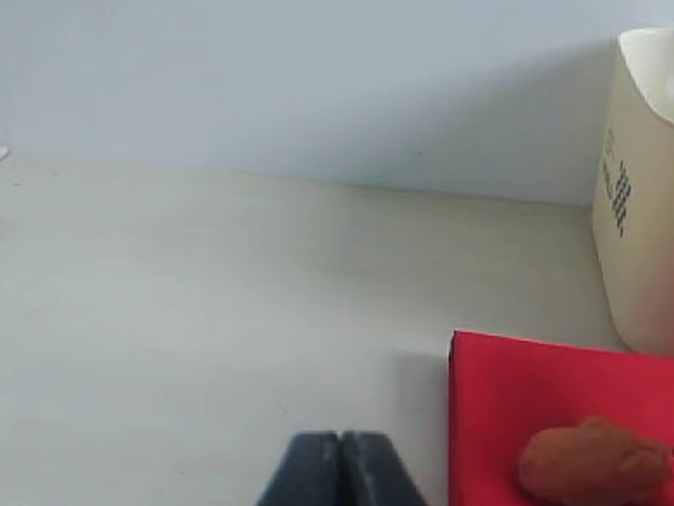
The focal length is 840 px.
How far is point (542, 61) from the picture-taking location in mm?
638

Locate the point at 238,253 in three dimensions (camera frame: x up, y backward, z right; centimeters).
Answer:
(-0.1, -59.1, -6.9)

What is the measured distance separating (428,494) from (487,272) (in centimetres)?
23.5

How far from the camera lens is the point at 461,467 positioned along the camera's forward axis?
15.54 inches

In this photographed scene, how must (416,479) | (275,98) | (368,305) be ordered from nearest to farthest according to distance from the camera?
(416,479) → (368,305) → (275,98)

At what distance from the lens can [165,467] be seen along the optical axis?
40.3 centimetres

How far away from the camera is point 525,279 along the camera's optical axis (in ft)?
1.909

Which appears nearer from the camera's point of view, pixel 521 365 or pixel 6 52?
pixel 521 365

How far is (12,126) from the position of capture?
0.724 meters

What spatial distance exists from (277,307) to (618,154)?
0.794 feet

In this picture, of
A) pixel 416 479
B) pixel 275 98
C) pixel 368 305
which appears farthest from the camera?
pixel 275 98

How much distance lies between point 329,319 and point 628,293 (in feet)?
0.596

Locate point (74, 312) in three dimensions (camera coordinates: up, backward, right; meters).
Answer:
(-0.036, -0.516, -0.159)

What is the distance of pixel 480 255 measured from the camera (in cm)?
60.8

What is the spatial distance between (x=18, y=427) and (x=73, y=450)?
0.034 metres

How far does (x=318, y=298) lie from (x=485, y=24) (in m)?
0.248

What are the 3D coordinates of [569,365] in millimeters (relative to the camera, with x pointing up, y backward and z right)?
(-62, -468, 129)

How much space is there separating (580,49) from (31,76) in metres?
0.436

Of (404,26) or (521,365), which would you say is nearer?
(521,365)

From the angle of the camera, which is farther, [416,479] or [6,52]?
[6,52]

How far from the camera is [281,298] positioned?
0.541m

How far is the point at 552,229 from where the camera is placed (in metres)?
0.650

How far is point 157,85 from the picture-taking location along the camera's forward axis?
2.254 feet
